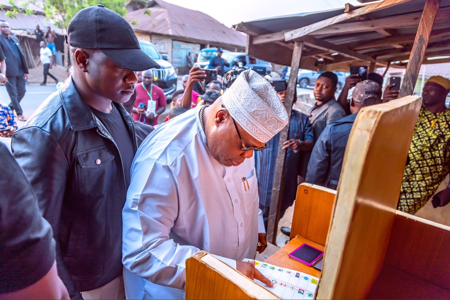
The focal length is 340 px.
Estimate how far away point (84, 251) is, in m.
0.951
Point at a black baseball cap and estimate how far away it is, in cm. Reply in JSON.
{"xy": [108, 37], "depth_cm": 92.8}
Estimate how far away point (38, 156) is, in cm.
79.8
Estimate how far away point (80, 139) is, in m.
0.889
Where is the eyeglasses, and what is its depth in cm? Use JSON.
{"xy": [242, 142], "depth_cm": 89.4}
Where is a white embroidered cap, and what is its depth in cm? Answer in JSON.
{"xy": [255, 106], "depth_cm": 86.7}
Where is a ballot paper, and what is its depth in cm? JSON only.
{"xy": [287, 281], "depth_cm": 84.2}
